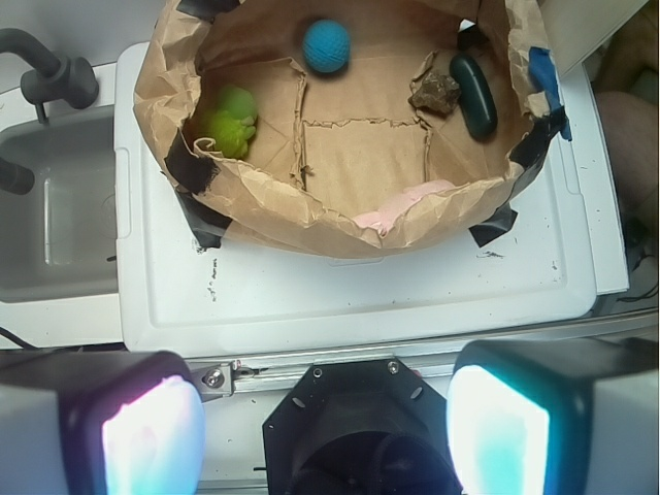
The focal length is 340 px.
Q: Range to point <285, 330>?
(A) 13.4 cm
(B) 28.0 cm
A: B
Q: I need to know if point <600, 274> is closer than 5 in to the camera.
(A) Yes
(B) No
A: B
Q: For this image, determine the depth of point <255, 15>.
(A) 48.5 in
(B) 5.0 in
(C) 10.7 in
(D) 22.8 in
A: C
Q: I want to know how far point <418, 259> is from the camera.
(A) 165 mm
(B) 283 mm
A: B
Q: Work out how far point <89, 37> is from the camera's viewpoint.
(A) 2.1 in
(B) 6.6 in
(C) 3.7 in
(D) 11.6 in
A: D
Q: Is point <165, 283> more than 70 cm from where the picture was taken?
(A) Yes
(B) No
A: B
